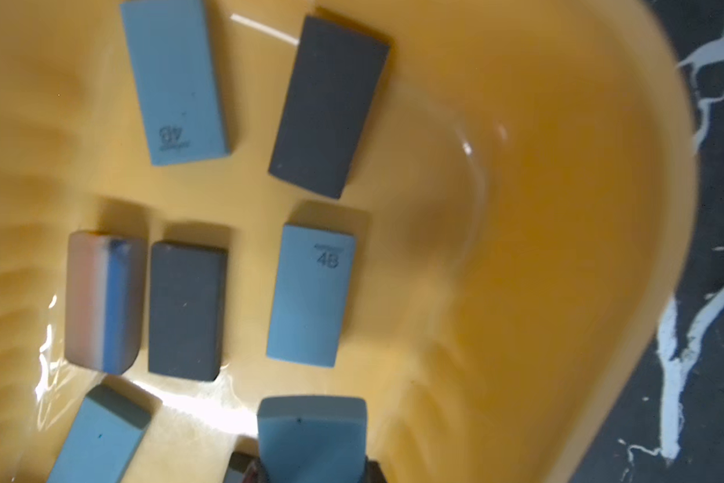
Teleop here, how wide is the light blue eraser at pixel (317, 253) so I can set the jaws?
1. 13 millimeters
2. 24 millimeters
2. 24 millimeters
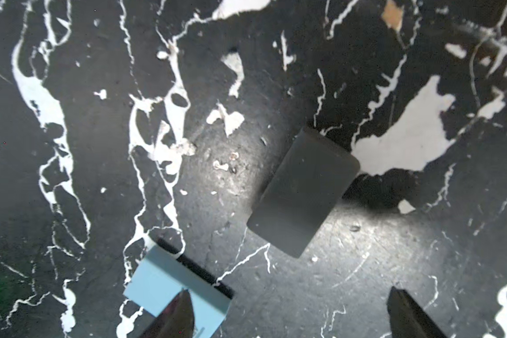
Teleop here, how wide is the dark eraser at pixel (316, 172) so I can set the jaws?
24 millimeters.
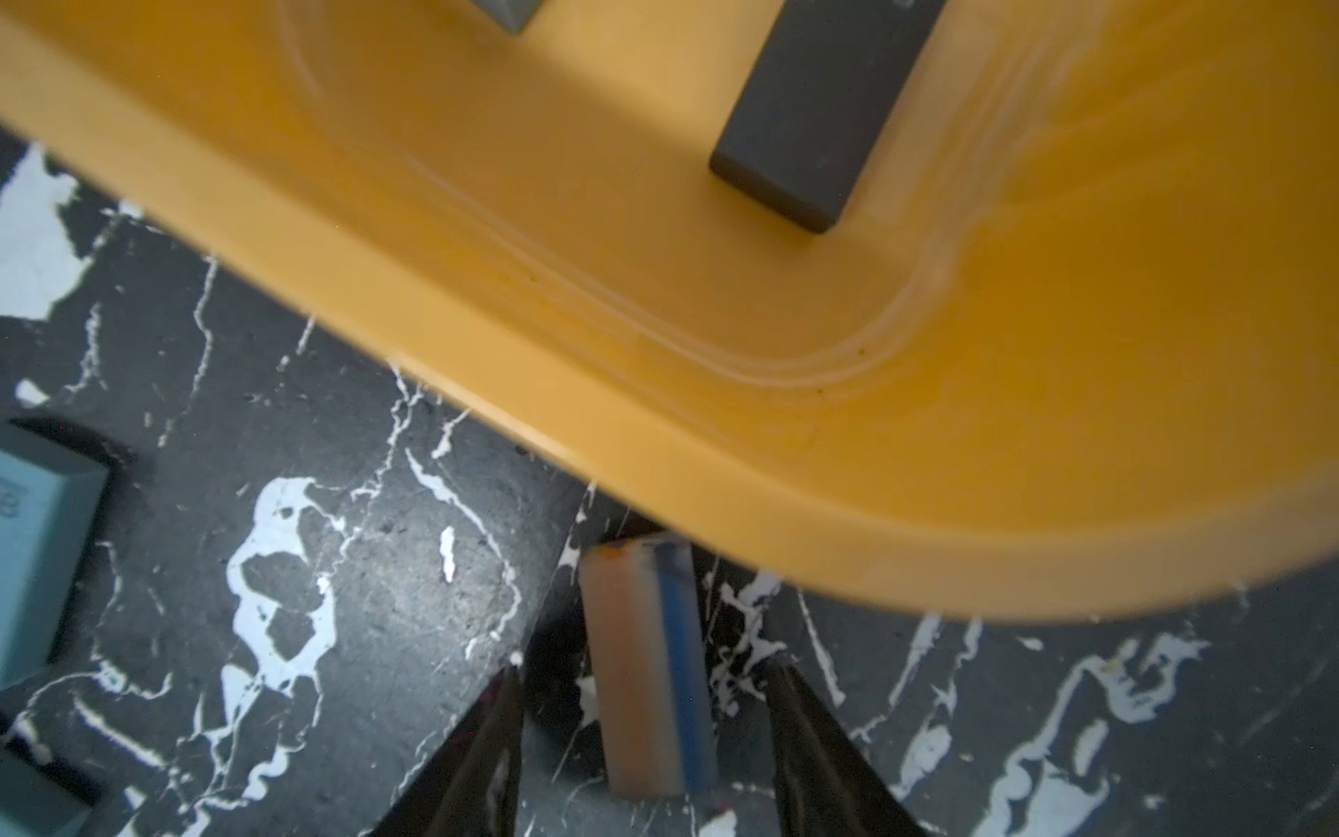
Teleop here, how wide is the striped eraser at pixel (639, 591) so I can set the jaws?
21 millimeters.
